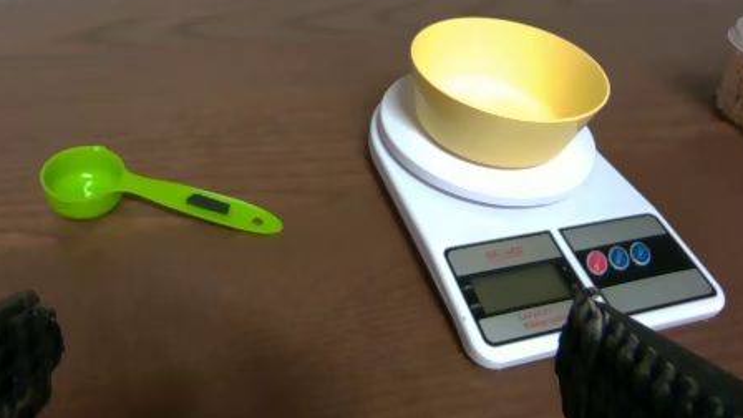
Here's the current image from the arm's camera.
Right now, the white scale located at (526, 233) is 0.241 m from the gripper tips.
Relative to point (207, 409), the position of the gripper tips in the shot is higher.
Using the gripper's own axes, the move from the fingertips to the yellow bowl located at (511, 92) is 0.139 m to the right, 0.065 m down and 0.286 m forward.
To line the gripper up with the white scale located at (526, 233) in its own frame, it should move 0.120 m to the right and 0.108 m down.
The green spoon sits 0.270 m from the gripper's fingertips.
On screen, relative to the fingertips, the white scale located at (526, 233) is higher.
